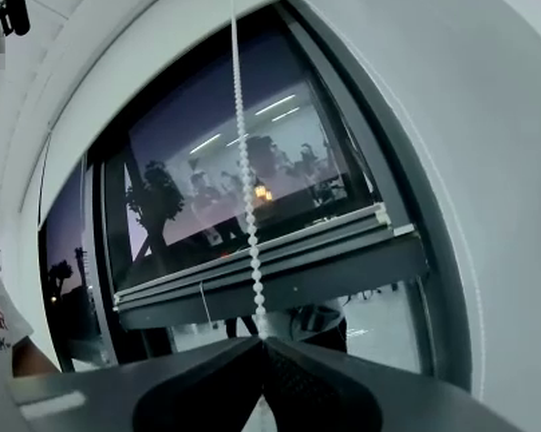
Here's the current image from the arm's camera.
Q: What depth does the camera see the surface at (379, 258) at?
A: approx. 12.0 inches
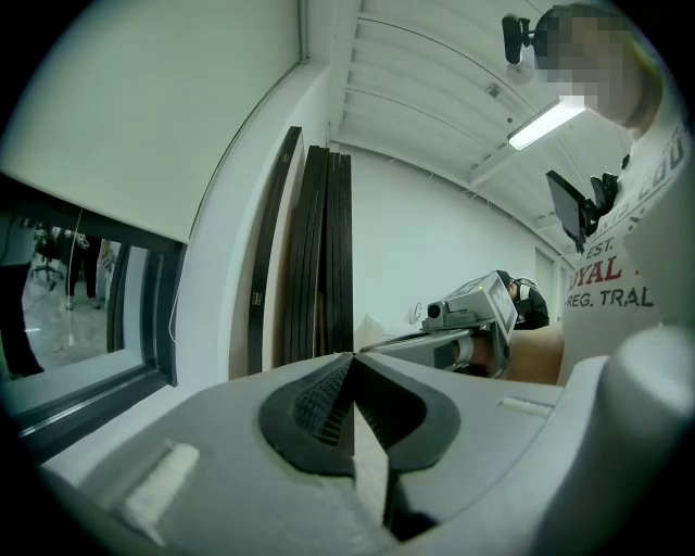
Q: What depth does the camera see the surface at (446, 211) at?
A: approx. 75.4 inches
